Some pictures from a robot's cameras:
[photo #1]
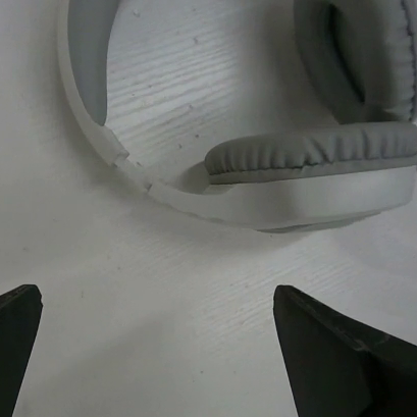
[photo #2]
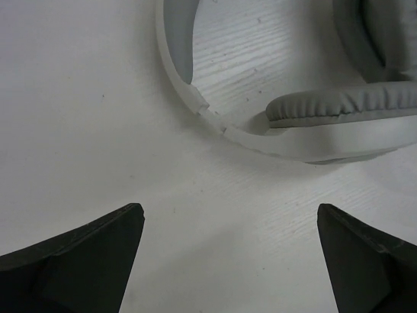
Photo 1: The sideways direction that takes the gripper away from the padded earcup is left.
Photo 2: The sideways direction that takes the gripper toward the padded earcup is right.
